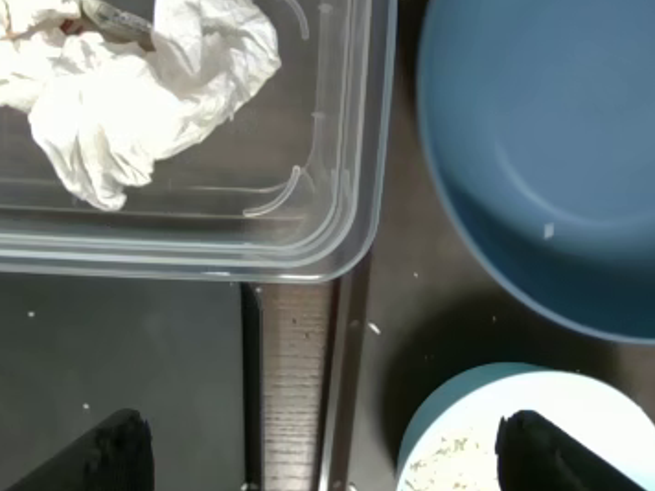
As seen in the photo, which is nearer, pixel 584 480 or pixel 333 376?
pixel 584 480

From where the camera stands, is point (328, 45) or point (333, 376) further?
point (333, 376)

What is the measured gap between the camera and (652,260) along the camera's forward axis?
27.6 centimetres

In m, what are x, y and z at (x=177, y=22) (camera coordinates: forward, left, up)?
(0.212, 0.054, 0.080)

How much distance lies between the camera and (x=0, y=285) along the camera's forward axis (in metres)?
0.262

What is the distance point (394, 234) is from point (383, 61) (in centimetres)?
12.1

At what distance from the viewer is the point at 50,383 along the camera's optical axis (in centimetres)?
27.0

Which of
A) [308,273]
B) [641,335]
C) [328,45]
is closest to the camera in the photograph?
[308,273]

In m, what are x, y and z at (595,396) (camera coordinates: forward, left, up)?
(0.243, -0.108, -0.061)

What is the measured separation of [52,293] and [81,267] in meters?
0.115

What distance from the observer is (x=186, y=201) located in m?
0.264

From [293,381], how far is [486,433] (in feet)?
0.305

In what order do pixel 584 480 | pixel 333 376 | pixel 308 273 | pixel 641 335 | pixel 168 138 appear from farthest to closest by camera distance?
1. pixel 333 376
2. pixel 641 335
3. pixel 168 138
4. pixel 308 273
5. pixel 584 480

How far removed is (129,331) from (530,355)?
18.8 cm

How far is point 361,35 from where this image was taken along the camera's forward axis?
164 millimetres

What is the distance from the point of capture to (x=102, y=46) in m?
0.200

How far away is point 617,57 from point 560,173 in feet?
0.193

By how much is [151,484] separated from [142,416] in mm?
192

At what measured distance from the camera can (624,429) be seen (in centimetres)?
24.9

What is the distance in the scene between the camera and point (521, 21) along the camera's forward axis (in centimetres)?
26.6

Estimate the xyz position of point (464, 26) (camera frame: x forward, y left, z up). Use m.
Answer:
(0.264, -0.061, 0.098)

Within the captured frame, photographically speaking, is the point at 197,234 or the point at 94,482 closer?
the point at 94,482

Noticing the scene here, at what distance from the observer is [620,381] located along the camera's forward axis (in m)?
0.293
